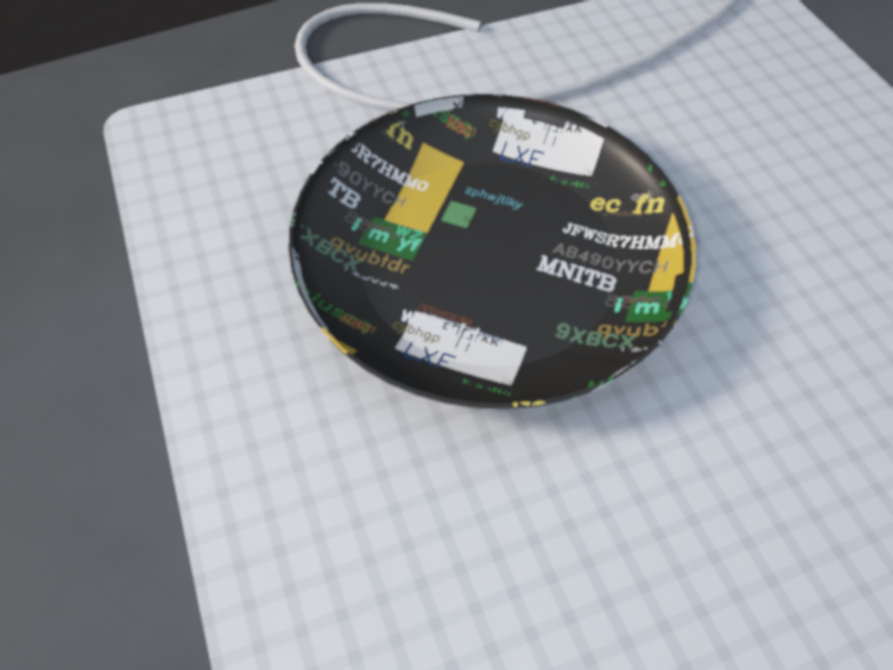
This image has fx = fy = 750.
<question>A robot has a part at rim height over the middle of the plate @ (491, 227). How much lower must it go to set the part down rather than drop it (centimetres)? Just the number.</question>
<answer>1.7</answer>
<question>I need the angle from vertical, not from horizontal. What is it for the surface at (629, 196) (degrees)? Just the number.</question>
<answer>62</answer>
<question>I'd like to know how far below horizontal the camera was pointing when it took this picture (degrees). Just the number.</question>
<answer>57</answer>
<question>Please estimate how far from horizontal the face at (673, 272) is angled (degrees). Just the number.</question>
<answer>39</answer>
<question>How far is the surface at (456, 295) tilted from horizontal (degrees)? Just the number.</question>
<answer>0</answer>
